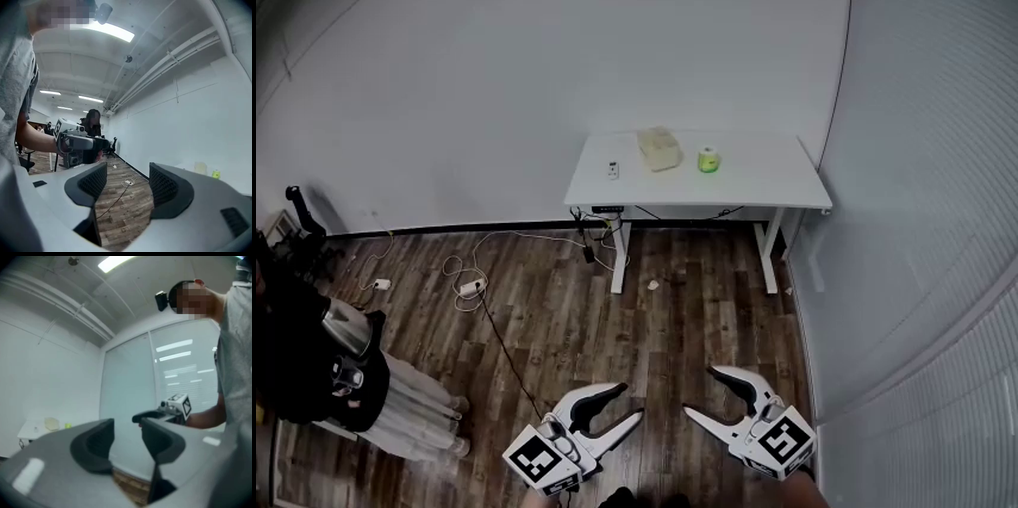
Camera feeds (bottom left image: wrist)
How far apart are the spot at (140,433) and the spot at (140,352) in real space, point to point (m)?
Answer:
1.216 meters
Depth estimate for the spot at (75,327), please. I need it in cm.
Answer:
137.5 centimeters
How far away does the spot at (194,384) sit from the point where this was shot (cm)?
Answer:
65.2 centimeters
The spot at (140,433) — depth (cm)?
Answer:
86.0 centimeters
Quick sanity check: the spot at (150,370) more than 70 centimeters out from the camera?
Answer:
yes
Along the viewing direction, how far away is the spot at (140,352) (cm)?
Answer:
115.5 centimeters
